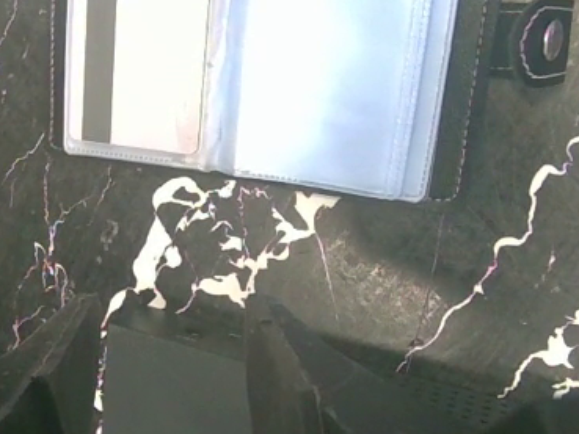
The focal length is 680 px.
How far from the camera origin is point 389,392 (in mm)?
92

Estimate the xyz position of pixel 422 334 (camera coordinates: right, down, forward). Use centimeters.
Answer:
(4.3, 3.9, 23.3)

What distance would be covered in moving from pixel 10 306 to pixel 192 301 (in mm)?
91

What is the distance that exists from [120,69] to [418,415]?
0.19m

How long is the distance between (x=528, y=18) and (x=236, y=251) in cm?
12.2

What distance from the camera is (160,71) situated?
23.4cm

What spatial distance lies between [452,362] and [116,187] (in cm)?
13.6

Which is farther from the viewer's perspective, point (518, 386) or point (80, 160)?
point (80, 160)

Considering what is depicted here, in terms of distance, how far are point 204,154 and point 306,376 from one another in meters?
0.15

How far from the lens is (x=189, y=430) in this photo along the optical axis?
0.780 feet

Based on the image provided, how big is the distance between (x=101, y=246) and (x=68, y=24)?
87mm

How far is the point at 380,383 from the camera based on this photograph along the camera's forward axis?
94 mm

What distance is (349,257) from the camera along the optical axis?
9.30 inches

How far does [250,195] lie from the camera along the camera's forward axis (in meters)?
0.24

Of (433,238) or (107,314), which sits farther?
(107,314)

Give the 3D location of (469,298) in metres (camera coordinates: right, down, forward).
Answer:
(0.056, 0.026, 0.227)

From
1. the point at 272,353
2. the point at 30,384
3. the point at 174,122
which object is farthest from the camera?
the point at 174,122

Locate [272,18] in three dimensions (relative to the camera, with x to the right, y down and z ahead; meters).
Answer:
(-0.006, -0.064, 0.219)

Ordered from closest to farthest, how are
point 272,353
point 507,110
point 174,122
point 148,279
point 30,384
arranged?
point 30,384 → point 272,353 → point 507,110 → point 174,122 → point 148,279

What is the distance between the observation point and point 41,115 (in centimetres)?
26.5

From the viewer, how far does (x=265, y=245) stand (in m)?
0.24

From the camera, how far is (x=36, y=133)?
0.27 meters

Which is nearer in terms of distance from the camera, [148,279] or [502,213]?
[502,213]
